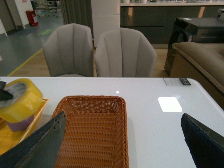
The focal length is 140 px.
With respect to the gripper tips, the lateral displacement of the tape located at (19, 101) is 234 millimeters left.
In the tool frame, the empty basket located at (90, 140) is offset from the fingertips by 78 millimeters left, 312 millimeters down and 228 millimeters forward.
